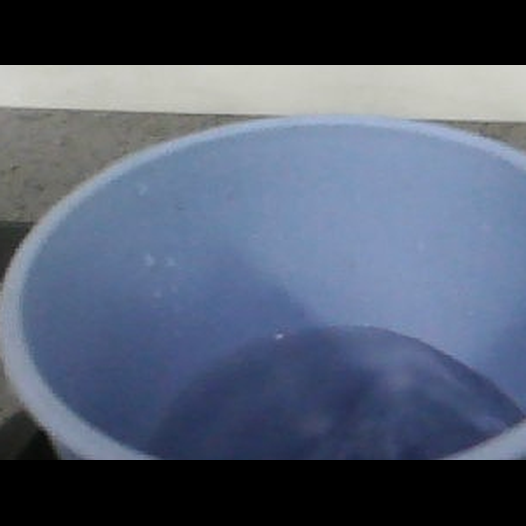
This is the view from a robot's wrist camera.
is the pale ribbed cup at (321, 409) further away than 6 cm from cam Yep
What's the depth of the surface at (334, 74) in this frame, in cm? About 37.3 cm
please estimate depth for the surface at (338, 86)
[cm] About 37.6 cm
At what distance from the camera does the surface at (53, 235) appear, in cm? About 10.6 cm
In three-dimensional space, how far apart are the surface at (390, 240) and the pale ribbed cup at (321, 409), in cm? About 2.8 cm
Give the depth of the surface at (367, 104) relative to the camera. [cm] About 37.9 cm
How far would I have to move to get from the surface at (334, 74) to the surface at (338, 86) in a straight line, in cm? About 0.6 cm
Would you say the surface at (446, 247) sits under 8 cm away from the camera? Nope
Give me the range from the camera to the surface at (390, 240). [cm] About 13.0 cm
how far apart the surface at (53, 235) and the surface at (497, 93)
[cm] About 29.7 cm
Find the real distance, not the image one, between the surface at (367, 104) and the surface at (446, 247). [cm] About 26.4 cm
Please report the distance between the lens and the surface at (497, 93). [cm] About 36.4 cm
